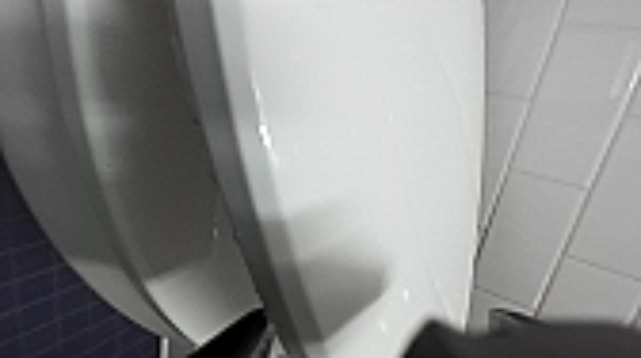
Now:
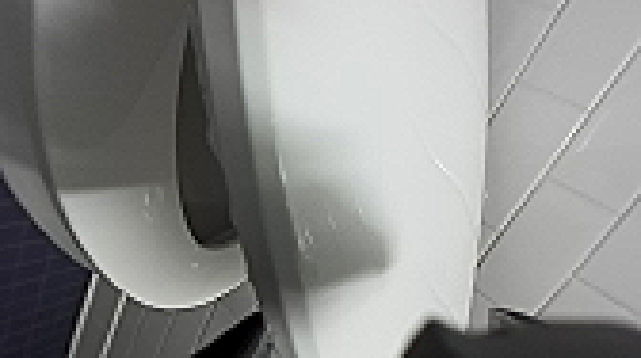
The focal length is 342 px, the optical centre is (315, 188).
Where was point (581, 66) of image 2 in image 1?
out of view
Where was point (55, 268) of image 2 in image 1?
[125, 337]
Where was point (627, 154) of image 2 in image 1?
out of view
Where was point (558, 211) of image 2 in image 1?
out of view
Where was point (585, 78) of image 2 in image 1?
out of view
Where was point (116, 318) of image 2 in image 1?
out of view
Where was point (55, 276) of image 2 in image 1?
[127, 345]
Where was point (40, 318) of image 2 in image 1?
out of view
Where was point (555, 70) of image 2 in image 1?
out of view
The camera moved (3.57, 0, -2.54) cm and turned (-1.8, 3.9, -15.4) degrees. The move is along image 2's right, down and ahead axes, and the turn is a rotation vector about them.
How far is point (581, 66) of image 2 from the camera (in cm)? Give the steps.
Match in image 1: out of view, so can't triangulate
Depth by eye: about 32.4 cm
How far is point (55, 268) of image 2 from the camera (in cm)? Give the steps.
Match in image 1: (125, 337)
Lens distortion: small
Corrected for the turn = (125, 337) rotated by (1.8, -3.9, 15.4) degrees = (63, 270)
Disparity in x = 63 - 55 = 8 px, too small to triangulate
Depth by eye: about 72.4 cm
